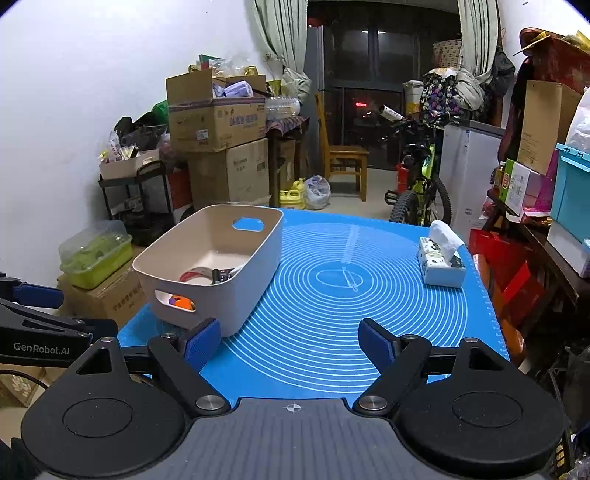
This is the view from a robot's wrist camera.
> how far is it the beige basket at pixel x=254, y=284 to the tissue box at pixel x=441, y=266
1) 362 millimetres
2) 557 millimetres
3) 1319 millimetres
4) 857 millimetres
1
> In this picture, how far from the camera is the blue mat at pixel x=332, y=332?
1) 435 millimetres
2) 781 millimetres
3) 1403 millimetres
1
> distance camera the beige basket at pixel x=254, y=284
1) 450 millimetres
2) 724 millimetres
1
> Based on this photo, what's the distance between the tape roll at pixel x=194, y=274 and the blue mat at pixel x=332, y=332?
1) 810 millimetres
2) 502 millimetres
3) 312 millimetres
3
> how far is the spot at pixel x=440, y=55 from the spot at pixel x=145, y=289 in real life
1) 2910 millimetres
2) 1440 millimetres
1
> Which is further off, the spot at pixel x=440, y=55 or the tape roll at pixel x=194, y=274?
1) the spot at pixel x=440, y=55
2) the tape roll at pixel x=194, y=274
1
